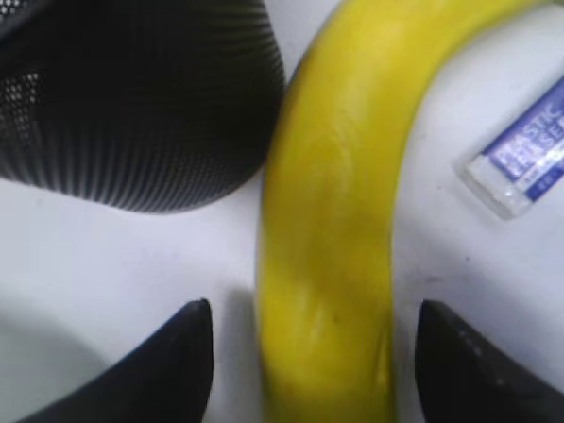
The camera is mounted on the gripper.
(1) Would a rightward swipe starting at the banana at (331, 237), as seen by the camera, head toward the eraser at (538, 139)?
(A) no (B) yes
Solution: (B)
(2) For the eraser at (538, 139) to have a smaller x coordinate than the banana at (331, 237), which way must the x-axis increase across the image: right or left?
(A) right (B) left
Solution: (B)
